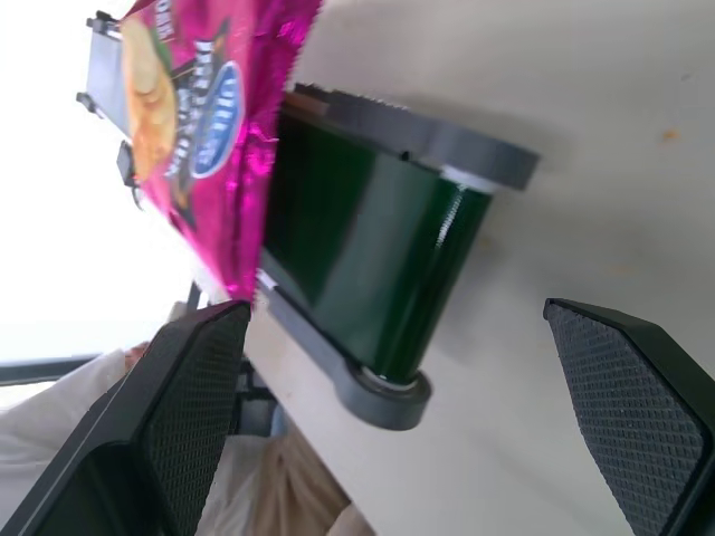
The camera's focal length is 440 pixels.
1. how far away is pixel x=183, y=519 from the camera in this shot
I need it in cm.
6.7 centimeters
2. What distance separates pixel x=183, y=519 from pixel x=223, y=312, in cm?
3.7 centimeters
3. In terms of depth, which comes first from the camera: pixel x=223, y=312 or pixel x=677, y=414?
pixel x=677, y=414
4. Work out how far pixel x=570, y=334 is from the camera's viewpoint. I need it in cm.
9.2 centimeters
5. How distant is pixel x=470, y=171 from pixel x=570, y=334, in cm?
5.7 centimeters
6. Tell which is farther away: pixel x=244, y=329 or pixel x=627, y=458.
pixel x=244, y=329
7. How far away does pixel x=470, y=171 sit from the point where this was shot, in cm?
12.8 centimeters
